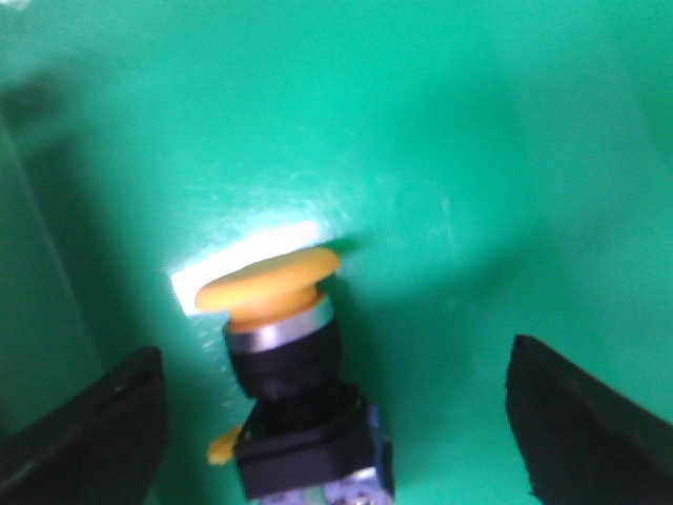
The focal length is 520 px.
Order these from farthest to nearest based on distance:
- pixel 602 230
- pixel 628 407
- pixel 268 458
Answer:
1. pixel 602 230
2. pixel 268 458
3. pixel 628 407

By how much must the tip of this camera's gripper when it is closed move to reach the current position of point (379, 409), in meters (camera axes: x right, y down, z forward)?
(0.010, 0.018, 0.036)

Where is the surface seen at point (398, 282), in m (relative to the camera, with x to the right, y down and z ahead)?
(0.019, 0.012, 0.153)

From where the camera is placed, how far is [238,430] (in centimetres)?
13.7

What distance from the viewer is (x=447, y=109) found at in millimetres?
153

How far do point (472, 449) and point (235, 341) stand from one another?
3.10 inches

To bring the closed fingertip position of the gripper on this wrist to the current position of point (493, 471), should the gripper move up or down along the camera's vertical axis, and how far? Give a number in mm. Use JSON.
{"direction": "down", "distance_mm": 35}

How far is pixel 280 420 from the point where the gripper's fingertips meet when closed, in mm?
21

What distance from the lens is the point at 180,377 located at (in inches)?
6.14

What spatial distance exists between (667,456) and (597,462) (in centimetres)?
1.4

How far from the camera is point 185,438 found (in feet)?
0.512

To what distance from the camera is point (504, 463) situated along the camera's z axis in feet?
0.497

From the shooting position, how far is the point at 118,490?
9.1 cm

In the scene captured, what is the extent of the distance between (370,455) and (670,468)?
0.235 feet

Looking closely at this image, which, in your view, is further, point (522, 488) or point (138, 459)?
point (522, 488)

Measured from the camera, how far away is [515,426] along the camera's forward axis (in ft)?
0.373

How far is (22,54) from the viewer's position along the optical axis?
0.159 meters

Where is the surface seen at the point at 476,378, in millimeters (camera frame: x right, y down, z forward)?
(42, 40, 151)

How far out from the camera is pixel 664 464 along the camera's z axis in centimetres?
6.7

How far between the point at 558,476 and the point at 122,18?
165mm

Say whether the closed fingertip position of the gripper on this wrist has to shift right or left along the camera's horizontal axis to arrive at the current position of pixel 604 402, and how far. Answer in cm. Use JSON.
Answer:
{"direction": "right", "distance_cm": 4.1}

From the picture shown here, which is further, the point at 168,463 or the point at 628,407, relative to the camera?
the point at 168,463

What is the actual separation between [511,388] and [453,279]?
0.139 ft

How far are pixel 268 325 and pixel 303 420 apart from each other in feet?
0.080

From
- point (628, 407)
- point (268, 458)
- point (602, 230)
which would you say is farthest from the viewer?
point (602, 230)

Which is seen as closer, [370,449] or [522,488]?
[370,449]

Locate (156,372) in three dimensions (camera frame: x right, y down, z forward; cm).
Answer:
(-3.6, 2.7, 10.7)
